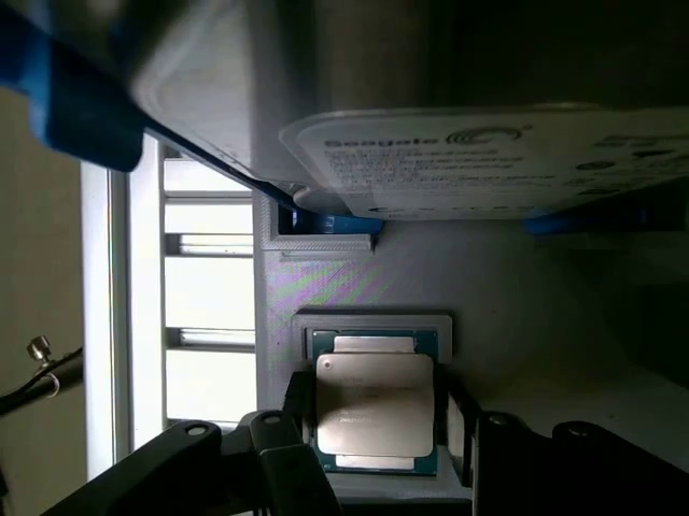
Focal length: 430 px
**Measure the cpu at x=373, y=401 to pixel x=501, y=262, straight line.**
0.068 m

**Where along the depth axis is pixel x=606, y=383, counting from the camera?**
0.154 m

**Is pixel x=270, y=231 less than 0.3 m from the camera?**
Yes

**Work out which of pixel x=250, y=404 and the cpu at x=373, y=401 is closer to the camera.**
The cpu at x=373, y=401

**What's the distance from my viewpoint to pixel x=525, y=400?**
0.157 m

**Judging from the image, how far is pixel x=525, y=400 from pixel x=250, y=404?**
0.108 m

